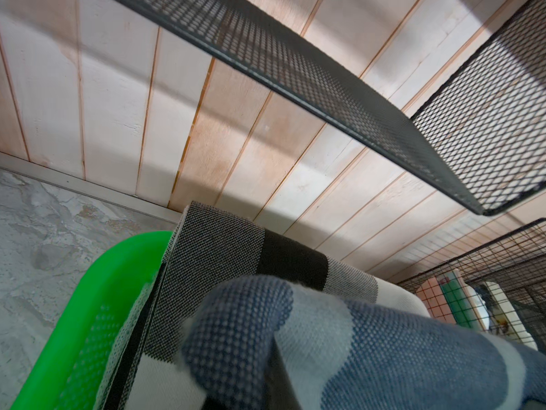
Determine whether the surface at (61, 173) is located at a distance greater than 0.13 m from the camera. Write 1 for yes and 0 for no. 1
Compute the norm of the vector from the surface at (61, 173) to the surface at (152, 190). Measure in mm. 118 mm
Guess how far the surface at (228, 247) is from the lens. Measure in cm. 20.5 cm
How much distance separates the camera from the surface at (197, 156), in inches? 11.4 in
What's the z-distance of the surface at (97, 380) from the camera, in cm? 16.0 cm
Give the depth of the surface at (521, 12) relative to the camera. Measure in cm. 17.7 cm
